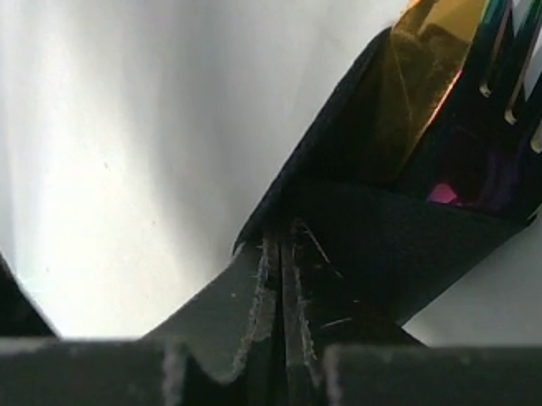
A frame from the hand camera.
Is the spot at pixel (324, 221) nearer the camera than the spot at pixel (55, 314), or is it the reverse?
the spot at pixel (324, 221)

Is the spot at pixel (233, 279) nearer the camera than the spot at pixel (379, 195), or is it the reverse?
the spot at pixel (233, 279)

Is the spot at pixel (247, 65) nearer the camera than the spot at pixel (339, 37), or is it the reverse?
the spot at pixel (339, 37)

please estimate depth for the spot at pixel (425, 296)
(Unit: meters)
around 0.132m

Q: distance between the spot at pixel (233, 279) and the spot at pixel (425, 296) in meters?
around 0.047m

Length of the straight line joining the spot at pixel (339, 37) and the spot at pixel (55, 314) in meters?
around 0.357m

